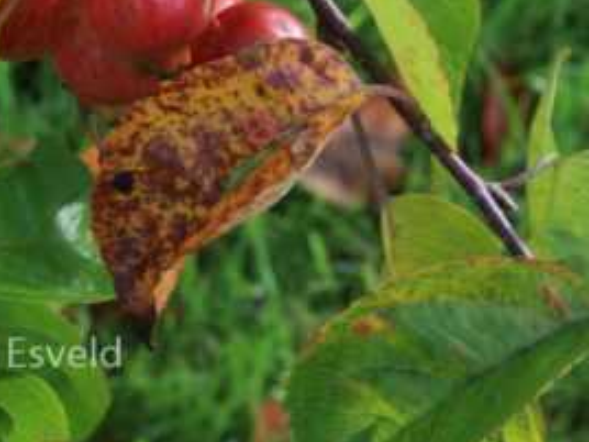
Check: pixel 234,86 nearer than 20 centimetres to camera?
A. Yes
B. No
B
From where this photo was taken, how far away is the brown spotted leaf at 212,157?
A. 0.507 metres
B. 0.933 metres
A
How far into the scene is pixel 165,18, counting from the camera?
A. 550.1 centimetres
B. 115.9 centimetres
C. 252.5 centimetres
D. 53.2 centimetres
D
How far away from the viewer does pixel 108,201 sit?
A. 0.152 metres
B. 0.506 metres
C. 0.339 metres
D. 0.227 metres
B
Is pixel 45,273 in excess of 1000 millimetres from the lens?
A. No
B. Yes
A
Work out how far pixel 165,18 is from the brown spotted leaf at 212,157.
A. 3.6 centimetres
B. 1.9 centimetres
A
